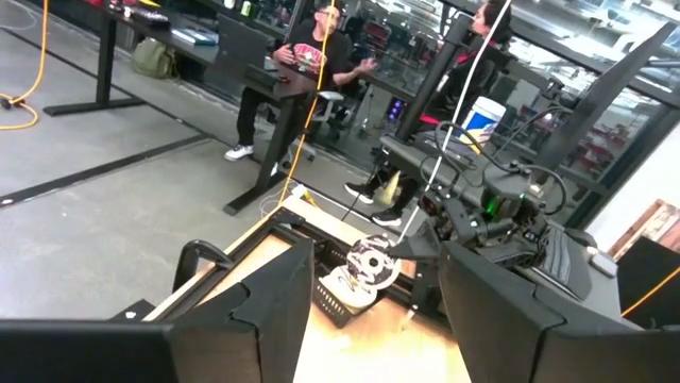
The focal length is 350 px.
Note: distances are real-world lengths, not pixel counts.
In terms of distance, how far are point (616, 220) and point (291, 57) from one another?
114.68 inches

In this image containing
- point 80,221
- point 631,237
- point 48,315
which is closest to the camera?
point 48,315

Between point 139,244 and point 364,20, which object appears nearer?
point 139,244

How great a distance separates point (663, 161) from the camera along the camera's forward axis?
8.761ft

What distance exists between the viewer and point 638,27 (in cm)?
287.3

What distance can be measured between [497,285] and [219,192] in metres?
2.346

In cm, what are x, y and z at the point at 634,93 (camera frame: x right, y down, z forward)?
(249.3, -86.9, 290.6)

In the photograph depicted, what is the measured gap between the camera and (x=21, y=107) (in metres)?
2.176

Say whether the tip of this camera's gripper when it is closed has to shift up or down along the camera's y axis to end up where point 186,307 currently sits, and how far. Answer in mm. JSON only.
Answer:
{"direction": "down", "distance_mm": 133}

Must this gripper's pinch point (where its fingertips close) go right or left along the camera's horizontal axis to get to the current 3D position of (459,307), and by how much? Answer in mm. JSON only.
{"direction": "right", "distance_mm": 20}

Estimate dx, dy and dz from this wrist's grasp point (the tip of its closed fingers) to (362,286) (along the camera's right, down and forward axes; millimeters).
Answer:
(21, 127, 439)

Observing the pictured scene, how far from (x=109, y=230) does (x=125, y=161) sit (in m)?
0.684

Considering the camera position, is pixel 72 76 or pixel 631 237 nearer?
pixel 631 237

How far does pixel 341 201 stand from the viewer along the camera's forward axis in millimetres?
2825

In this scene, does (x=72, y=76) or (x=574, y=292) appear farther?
(x=72, y=76)

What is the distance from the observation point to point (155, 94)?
3182 mm

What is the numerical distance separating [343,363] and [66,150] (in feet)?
7.467

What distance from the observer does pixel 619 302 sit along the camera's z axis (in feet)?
2.833

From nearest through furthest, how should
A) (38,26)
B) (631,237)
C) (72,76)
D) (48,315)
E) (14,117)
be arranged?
(48,315), (14,117), (631,237), (72,76), (38,26)

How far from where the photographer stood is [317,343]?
1.677 ft

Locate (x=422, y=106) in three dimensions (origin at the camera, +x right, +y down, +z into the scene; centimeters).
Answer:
(24.4, -27.1, 106.1)

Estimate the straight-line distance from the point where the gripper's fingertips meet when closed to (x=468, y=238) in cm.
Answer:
40.5

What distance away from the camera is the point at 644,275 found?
246.4 centimetres

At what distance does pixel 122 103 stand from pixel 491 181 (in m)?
3.080

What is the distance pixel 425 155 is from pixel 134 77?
3.375 metres

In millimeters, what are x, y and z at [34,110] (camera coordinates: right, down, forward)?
(-1998, -548, 2201)

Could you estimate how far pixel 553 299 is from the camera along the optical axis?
2.67 inches
